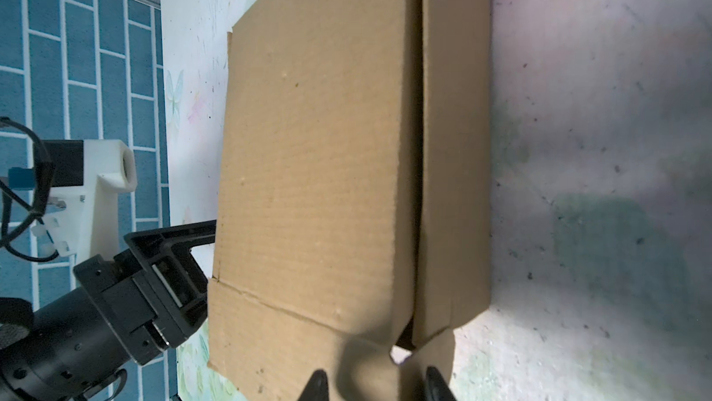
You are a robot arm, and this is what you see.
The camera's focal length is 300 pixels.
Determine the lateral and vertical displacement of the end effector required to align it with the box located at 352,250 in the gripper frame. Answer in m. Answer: left 0.004 meters, up 0.035 meters
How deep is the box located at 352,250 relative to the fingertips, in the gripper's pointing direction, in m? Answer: 0.018 meters
